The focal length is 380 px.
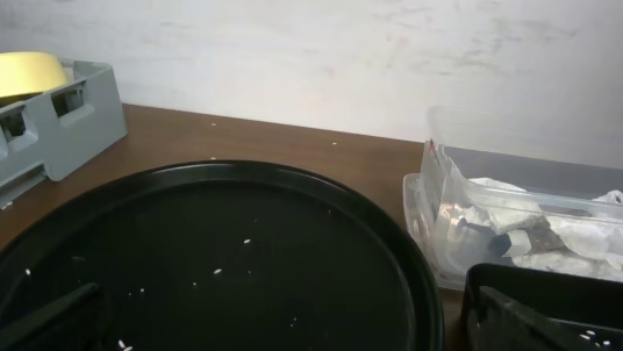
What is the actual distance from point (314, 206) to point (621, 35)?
470mm

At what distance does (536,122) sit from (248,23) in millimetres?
462

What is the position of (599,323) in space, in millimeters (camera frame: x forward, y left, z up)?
(315, -227, -117)

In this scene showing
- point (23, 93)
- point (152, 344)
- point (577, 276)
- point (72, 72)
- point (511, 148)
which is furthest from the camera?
point (511, 148)

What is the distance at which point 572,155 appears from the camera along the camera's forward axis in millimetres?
604

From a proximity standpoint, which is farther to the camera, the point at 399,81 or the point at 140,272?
the point at 399,81

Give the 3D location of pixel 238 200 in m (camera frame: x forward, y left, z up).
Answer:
(0.420, 0.082, -0.028)

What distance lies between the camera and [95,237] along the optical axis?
348 millimetres

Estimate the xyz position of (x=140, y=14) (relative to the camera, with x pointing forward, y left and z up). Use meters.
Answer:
(0.587, 0.279, 0.262)

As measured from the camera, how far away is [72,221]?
0.36 m

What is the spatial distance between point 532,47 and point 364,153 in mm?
273

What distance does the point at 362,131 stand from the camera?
2.065 ft

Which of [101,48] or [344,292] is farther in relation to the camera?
[101,48]

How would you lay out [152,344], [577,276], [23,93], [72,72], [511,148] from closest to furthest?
[152,344] → [577,276] → [23,93] → [72,72] → [511,148]

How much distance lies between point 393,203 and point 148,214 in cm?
27.5

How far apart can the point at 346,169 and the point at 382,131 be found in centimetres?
14.3

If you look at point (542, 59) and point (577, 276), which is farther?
point (542, 59)

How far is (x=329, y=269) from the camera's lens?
0.34 meters

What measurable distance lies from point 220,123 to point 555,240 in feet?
1.58

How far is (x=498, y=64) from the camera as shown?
0.55 meters

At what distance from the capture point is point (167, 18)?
0.58 metres

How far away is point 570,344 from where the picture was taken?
2.67 inches

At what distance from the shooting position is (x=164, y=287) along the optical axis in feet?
1.00
